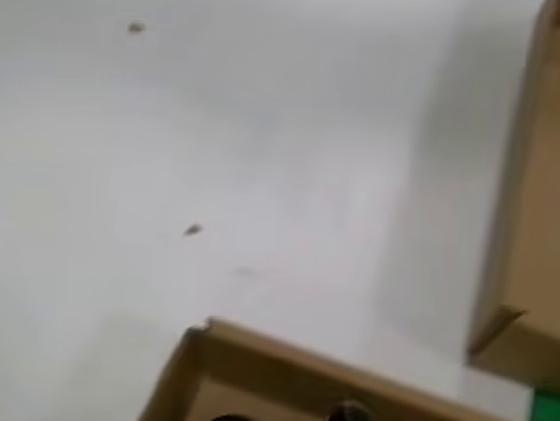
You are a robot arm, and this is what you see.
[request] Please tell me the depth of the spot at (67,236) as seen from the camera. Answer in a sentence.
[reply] In camera coordinates, the spot at (67,236) has a depth of 34.3 centimetres.
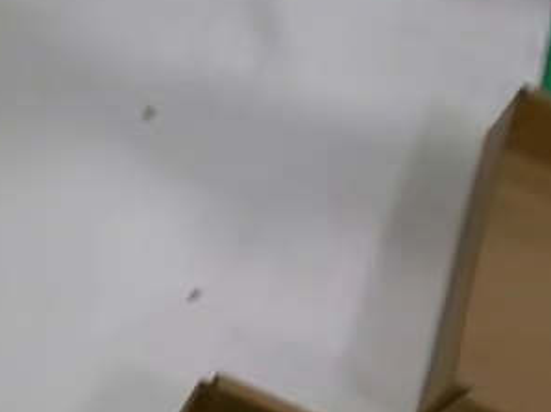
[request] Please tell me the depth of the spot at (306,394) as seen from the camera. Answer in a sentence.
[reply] In camera coordinates, the spot at (306,394) has a depth of 38.8 centimetres.
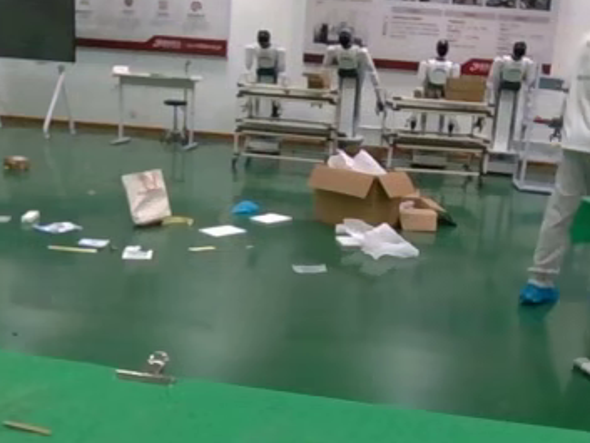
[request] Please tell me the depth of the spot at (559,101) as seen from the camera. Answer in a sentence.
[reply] In camera coordinates, the spot at (559,101) has a depth of 570.2 centimetres.
